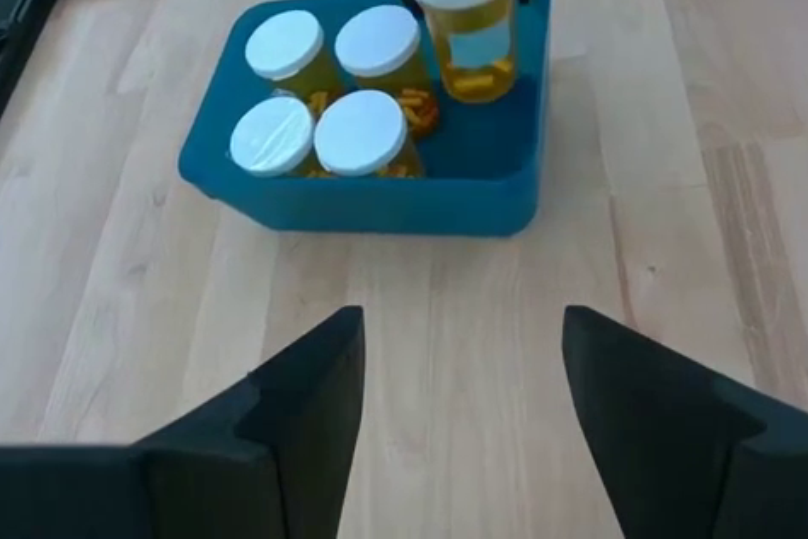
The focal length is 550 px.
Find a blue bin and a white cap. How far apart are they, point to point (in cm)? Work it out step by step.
Blue bin: at (474, 198), depth ≈ 24.1 cm
White cap: at (362, 130), depth ≈ 25.6 cm
Difference across the image ≈ 6.0 cm
Depth difference = 25.6 - 24.1 = 1.5 cm
Straight-line distance = √(difference across the image² + depth difference²) = √(6.0² + 1.5²) = 6.2 cm
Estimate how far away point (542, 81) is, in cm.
24.4
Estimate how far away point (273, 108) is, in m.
0.278
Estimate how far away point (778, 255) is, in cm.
24.3
